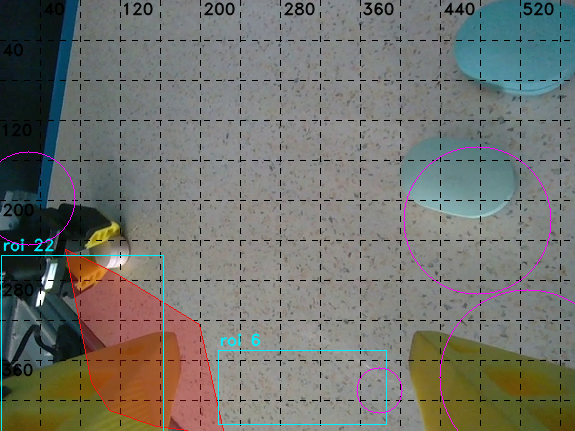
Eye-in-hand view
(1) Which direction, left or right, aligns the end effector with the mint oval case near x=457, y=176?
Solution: Right
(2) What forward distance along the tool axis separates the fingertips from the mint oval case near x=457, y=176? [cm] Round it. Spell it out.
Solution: Eleven centimetres
